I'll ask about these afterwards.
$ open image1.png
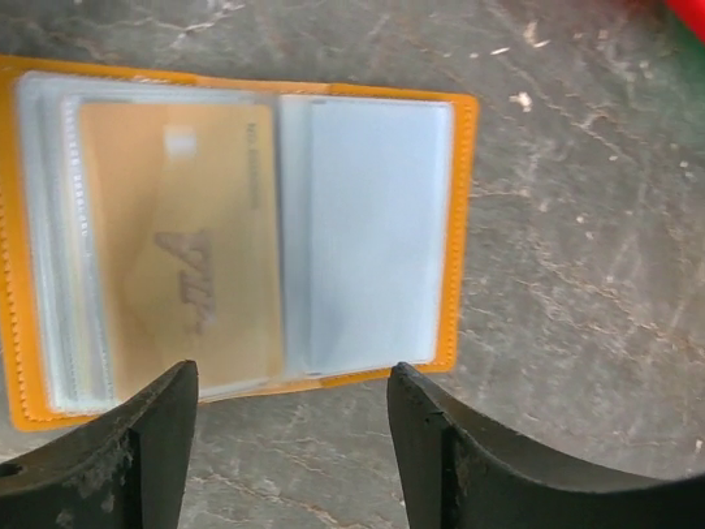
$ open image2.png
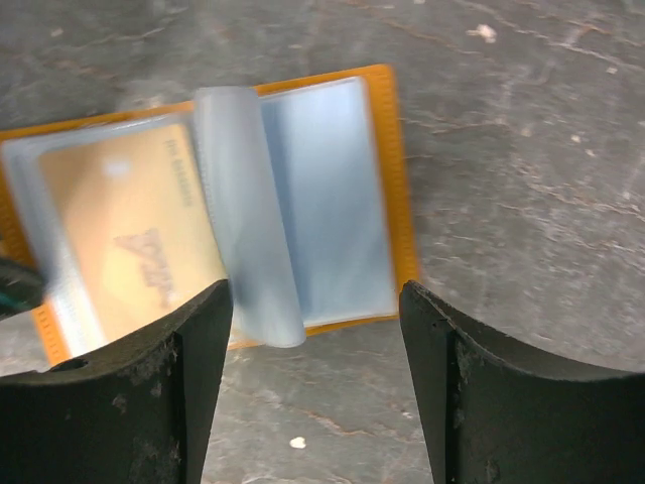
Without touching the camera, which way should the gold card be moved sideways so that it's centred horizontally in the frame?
right
